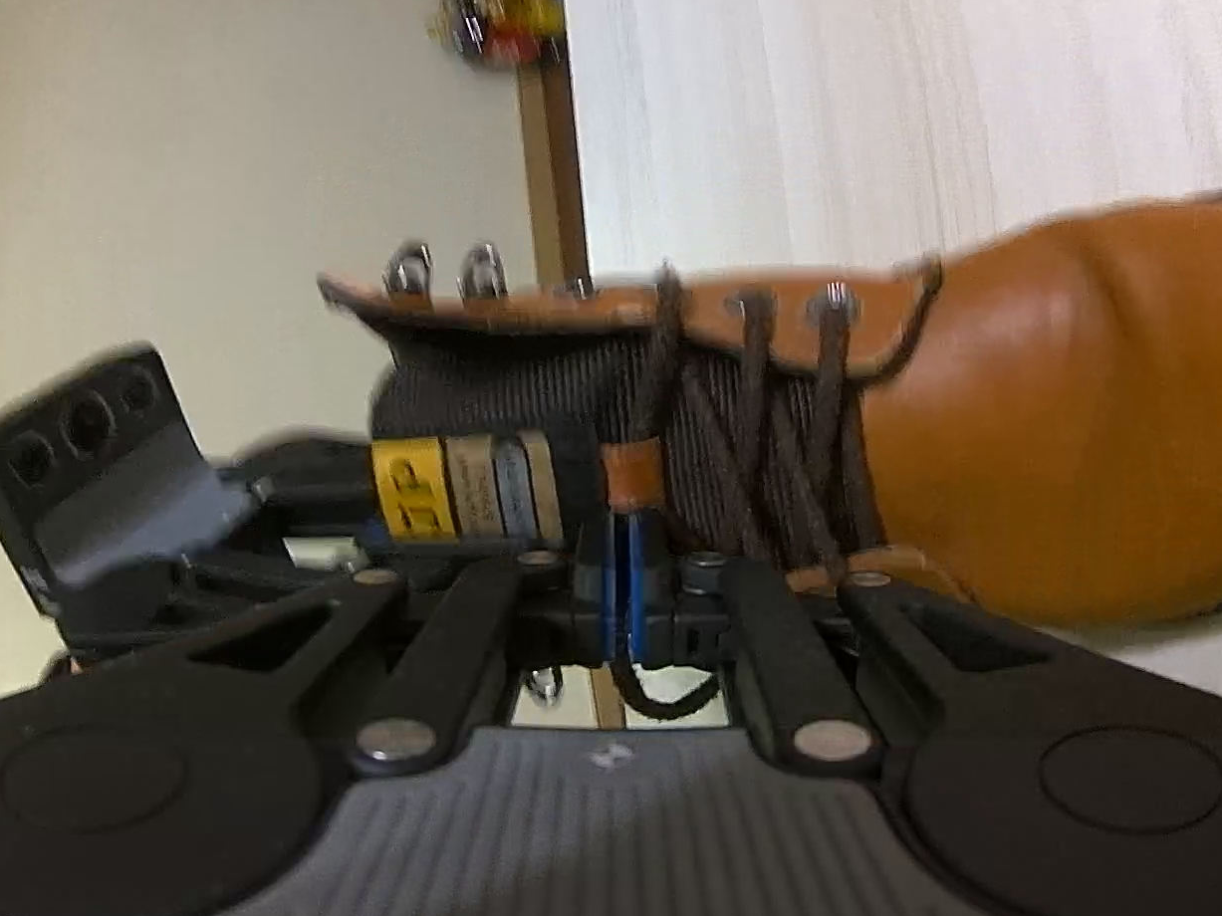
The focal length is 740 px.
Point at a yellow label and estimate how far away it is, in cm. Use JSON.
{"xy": [409, 471], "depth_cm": 20.3}
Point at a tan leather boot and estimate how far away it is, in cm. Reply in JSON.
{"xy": [1139, 413], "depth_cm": 13.4}
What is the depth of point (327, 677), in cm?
6.5
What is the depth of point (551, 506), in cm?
20.1
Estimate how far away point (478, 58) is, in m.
1.89
